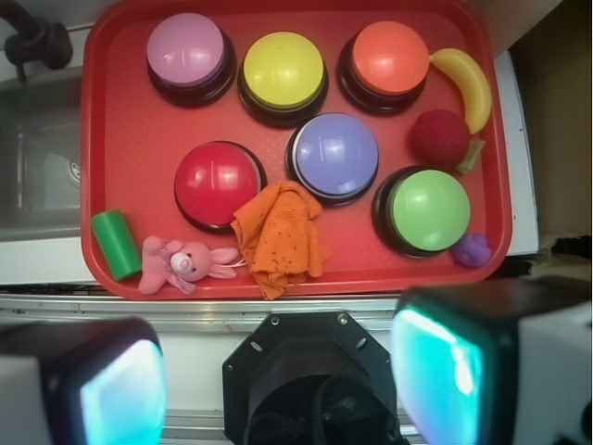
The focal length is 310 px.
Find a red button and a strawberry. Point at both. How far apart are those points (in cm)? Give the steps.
Red button: pixel (214, 184), depth ≈ 26.6 cm
Strawberry: pixel (439, 137), depth ≈ 25.9 cm
Offset in the image plane ≈ 20.0 cm
Depth offset = 26.6 − 25.9 = 0.7 cm
Distance = √(offset in the image plane² + depth offset²) = √(20.0² + 0.7²) = 20.0 cm
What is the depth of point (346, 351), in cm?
26.8
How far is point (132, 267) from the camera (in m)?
0.279
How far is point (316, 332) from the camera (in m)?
0.275
